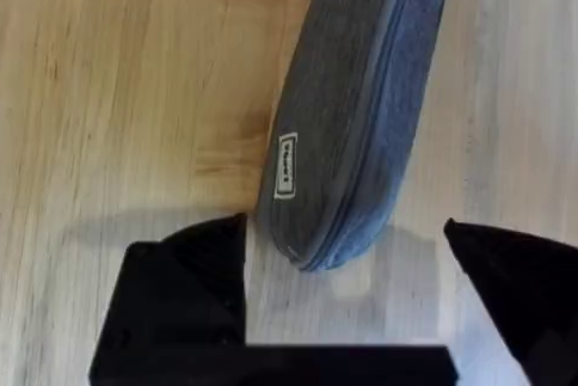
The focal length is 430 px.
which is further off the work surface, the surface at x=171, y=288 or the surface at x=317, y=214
the surface at x=171, y=288
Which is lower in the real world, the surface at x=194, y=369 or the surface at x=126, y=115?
the surface at x=126, y=115
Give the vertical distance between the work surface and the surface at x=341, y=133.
3.6 inches
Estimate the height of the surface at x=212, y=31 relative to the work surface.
0.0 inches
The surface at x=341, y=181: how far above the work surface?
3.7 inches
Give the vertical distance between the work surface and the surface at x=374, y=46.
3.8 inches
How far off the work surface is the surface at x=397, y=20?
3.8 inches
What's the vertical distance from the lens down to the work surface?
11.3 inches
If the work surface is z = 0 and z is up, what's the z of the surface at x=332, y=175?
3.6 inches
